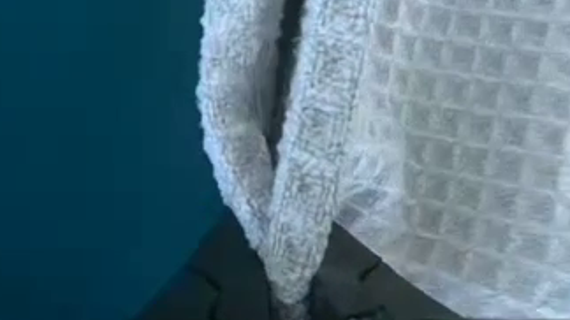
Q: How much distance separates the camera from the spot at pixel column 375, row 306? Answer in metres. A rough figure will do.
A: approximately 0.07 m
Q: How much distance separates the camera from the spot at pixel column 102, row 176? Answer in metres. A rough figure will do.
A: approximately 0.18 m
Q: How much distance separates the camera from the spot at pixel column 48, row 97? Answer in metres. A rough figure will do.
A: approximately 0.17 m
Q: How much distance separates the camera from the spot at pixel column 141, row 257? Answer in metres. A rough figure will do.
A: approximately 0.18 m
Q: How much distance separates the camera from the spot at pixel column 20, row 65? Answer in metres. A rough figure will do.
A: approximately 0.17 m
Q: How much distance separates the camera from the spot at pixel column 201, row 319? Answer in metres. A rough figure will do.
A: approximately 0.06 m
